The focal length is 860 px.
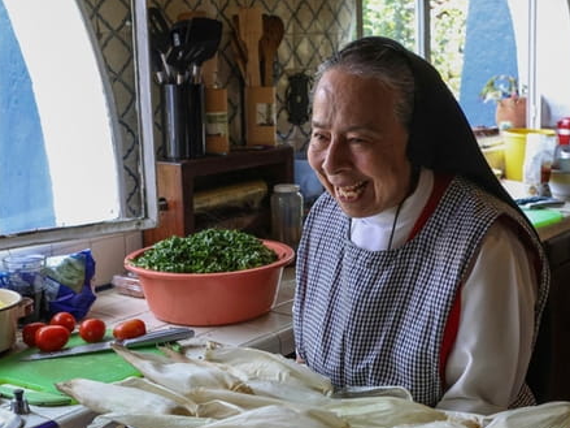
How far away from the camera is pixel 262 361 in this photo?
5.32 feet

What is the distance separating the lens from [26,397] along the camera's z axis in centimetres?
165

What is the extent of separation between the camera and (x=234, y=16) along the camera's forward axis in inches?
107

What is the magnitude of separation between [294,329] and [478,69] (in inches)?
110

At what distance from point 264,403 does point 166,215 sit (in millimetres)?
1177

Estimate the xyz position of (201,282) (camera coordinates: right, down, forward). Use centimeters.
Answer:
(-19, 16, 205)

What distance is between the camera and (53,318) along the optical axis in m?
2.08

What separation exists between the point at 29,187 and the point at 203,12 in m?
0.73

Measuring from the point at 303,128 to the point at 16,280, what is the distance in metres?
1.31

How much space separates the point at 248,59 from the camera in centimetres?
276

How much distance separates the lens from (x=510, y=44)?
446cm

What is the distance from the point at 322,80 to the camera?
157 cm

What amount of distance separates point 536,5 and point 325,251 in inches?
119

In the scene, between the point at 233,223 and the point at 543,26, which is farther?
the point at 543,26

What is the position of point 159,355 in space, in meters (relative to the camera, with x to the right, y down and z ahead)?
(-0.25, 0.28, 1.76)

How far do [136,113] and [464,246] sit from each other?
4.13 ft

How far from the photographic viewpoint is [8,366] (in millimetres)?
1838

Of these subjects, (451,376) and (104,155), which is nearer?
(451,376)

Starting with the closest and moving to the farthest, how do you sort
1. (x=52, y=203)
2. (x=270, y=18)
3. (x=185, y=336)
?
1. (x=185, y=336)
2. (x=52, y=203)
3. (x=270, y=18)

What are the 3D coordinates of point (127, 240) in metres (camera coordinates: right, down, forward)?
(-0.44, 0.07, 2.49)

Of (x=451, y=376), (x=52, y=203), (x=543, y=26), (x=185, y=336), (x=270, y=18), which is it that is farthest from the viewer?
(x=543, y=26)

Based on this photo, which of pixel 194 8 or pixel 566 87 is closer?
pixel 194 8

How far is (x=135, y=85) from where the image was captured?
2.42 meters
